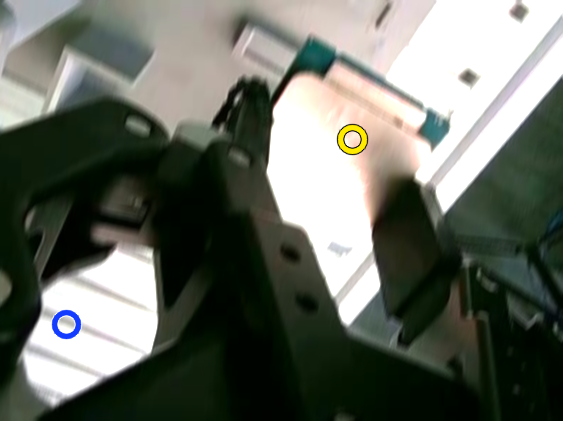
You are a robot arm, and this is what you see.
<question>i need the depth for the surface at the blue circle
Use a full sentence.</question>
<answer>The depth of the surface at the blue circle is 40.0 centimeters.</answer>
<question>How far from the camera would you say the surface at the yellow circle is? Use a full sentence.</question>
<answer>The z-distance from the camera to the surface at the yellow circle is 14.5 centimeters.</answer>
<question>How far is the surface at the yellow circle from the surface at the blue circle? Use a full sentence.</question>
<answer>Between the surface at the yellow circle and the surface at the blue circle, the distance is 32.1 centimeters.</answer>
